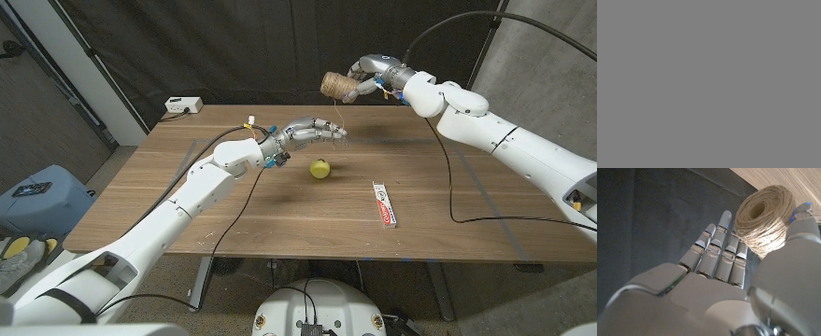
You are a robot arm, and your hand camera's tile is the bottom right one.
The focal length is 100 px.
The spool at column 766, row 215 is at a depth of 0.09 meters.
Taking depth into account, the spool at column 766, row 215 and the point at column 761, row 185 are 0.46 meters apart.
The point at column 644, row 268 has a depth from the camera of 0.39 meters.
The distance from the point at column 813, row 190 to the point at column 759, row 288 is 0.56 meters.
